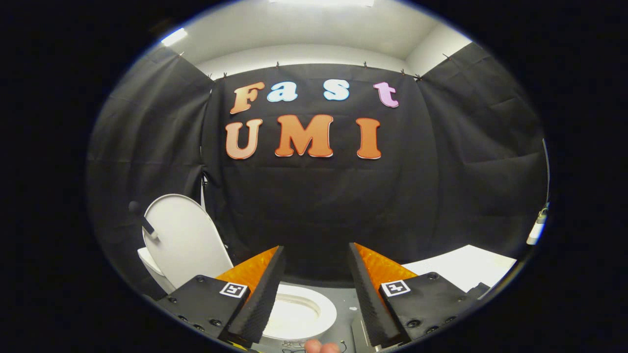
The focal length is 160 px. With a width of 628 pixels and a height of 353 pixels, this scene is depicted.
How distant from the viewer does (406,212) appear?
3.175 ft

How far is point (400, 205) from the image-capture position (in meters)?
0.972

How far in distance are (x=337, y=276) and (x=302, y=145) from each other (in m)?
1.130

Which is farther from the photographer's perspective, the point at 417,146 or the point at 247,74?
the point at 247,74

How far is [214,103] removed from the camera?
3.642 feet

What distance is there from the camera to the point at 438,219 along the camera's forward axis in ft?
3.076

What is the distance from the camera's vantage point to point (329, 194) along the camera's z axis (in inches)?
39.82

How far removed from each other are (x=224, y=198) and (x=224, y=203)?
0.045m

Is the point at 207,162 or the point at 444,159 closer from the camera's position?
the point at 444,159

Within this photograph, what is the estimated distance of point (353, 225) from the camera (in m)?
1.003

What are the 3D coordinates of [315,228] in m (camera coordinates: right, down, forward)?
(-0.019, 0.342, 1.027)

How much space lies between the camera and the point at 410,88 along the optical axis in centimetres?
97.5

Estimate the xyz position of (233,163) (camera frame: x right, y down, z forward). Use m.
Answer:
(-0.644, -0.167, 1.097)

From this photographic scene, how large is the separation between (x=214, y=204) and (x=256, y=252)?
61.0 centimetres

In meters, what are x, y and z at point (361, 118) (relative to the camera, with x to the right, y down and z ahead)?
(0.293, -0.509, 0.994)

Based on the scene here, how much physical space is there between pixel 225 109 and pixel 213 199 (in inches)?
36.53

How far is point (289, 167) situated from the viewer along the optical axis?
3.391 feet

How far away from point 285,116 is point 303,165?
0.431 metres

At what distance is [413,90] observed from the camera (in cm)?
97.3

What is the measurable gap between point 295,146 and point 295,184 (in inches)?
11.07
